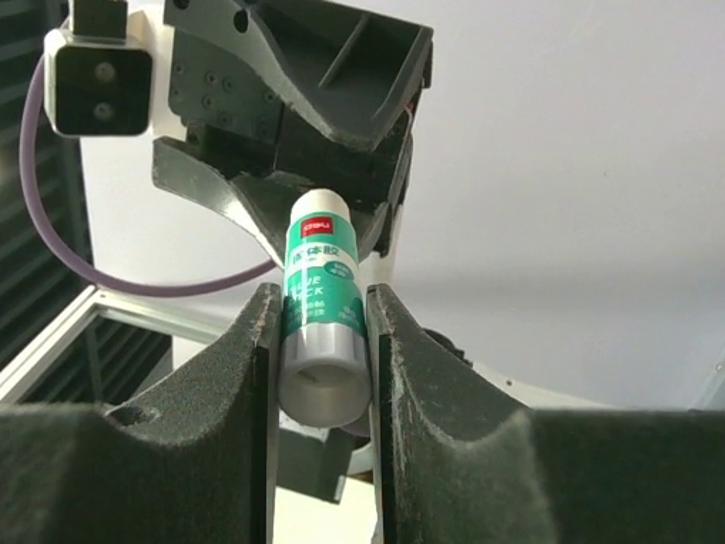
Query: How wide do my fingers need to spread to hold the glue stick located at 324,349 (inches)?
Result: 0.7 in.
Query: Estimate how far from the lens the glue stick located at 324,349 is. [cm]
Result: 12.3 cm.
